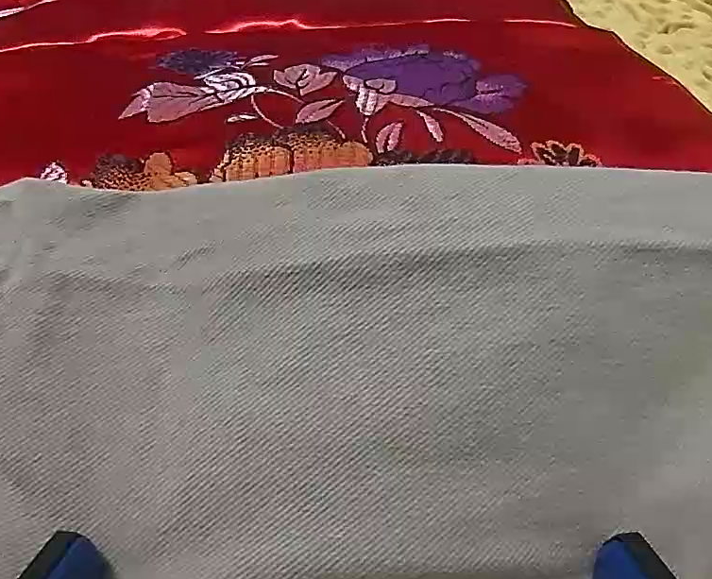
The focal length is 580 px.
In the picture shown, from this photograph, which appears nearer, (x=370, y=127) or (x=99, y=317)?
(x=99, y=317)

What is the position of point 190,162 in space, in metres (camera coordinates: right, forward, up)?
(-0.047, 0.162, 0.038)

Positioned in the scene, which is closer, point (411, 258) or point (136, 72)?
point (411, 258)

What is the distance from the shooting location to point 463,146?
0.545 ft

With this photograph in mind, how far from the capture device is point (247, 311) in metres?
0.113

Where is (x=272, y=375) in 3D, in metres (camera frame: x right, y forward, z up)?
(-0.015, 0.104, -0.015)

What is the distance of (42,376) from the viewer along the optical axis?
10.4cm

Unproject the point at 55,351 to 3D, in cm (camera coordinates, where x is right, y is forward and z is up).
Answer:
(-6.2, 10.7, -1.1)

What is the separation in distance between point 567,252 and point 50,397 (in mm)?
111

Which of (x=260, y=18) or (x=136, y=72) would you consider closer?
(x=136, y=72)

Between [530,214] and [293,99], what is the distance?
0.327 feet

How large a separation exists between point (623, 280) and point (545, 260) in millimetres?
18

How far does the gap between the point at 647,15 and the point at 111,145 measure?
1.398 feet

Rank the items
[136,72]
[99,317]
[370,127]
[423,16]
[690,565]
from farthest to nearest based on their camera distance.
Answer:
[423,16]
[136,72]
[370,127]
[99,317]
[690,565]

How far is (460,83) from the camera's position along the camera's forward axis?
203 mm

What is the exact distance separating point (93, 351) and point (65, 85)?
0.161m

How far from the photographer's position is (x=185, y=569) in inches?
3.31

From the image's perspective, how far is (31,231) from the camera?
0.411ft

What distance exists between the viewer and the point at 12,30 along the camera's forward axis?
0.301 metres

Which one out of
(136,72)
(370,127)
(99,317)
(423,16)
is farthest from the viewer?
(423,16)

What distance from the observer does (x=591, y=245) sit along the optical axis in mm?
120

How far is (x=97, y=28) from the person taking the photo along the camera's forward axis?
284 millimetres

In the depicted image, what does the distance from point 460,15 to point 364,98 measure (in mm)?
135
